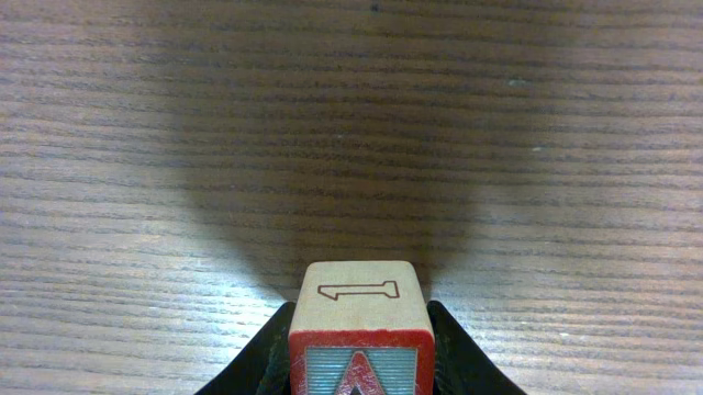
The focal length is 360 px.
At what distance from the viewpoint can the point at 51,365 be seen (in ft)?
0.361

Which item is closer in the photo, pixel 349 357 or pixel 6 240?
pixel 349 357

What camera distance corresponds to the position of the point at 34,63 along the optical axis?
8.4 cm

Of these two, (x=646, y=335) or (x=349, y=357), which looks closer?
(x=349, y=357)

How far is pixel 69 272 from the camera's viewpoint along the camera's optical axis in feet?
0.329

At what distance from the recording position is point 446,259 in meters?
0.099

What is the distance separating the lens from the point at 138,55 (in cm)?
8.3

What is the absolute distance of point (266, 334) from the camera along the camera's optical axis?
3.17 inches

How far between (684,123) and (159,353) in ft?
0.519

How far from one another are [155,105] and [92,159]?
23 millimetres

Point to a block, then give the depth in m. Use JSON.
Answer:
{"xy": [359, 318], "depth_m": 0.073}

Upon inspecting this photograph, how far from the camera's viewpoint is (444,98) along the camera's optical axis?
86mm

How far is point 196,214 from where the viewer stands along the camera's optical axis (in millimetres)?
95

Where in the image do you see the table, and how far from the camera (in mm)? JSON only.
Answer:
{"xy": [328, 110], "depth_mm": 87}

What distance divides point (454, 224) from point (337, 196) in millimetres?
32

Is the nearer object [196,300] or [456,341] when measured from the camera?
[456,341]

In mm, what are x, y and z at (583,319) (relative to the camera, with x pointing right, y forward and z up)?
(68, 105, -36)

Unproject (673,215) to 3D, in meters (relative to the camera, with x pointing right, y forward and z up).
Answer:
(0.086, 0.095, -0.005)

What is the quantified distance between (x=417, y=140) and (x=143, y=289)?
8.7cm
